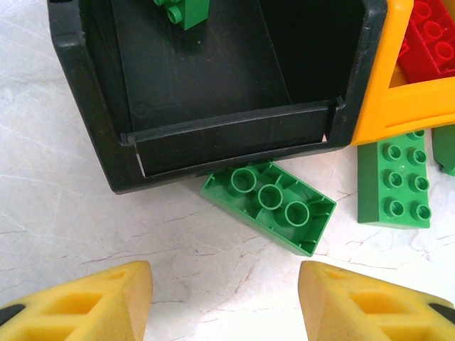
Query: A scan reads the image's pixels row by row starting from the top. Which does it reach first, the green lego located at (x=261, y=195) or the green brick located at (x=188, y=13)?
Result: The green brick.
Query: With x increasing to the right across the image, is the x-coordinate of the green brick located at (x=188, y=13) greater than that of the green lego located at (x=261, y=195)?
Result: No.
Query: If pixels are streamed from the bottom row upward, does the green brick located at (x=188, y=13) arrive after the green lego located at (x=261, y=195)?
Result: Yes.
